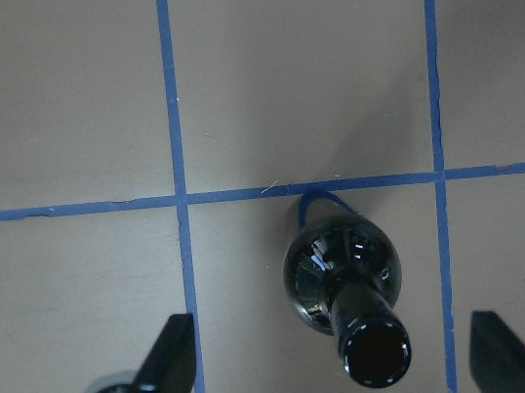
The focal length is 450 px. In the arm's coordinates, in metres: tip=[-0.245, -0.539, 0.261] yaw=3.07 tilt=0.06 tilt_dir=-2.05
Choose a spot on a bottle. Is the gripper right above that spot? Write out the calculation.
Bottle: at (343, 263)
Where the gripper would land: (311, 251)
Offset right in the image ≈ 0.016 m
Offset up in the image ≈ -0.004 m
Image right, in the arm's axes = (cos(yaw), sin(yaw)) = (cos(3.07), sin(3.07)) = (-0.997, 0.072)
Image up, in the arm's axes = (-sin(yaw), cos(yaw)) = (-0.072, -0.997)
Move = offset right * image right + offset up * image up = 0.016 * (-0.997, 0.072) + (-0.004) * (-0.072, -0.997) = (-0.016, 0.005) m
Target = tip + move = (-0.245, -0.539) + (-0.016, 0.005) = (-0.261, -0.534) m
Distance to move = sqrt((-0.016)^2 + 0.005^2) = 0.017 m
Lined up (within 0.02 m)? 0.017 < 0.02, so yes
